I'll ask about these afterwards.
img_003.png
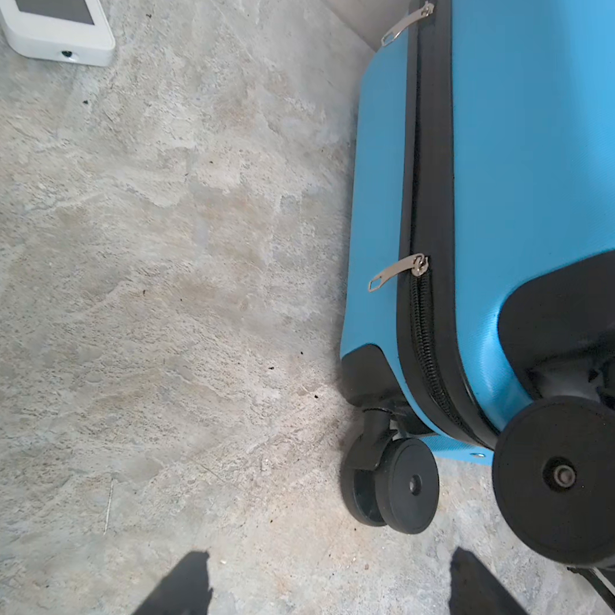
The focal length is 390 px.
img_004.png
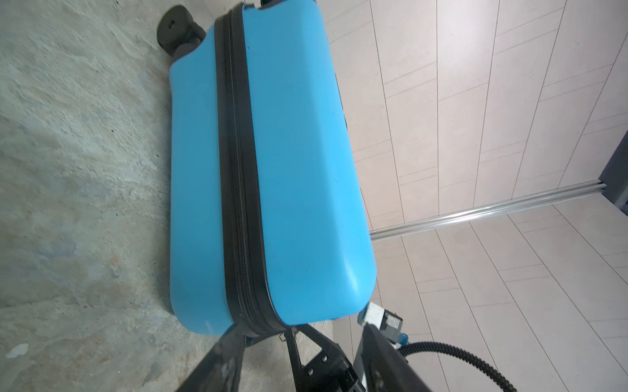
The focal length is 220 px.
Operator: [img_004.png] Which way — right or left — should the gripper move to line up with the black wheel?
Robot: left
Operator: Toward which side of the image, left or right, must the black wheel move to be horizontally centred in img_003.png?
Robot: left
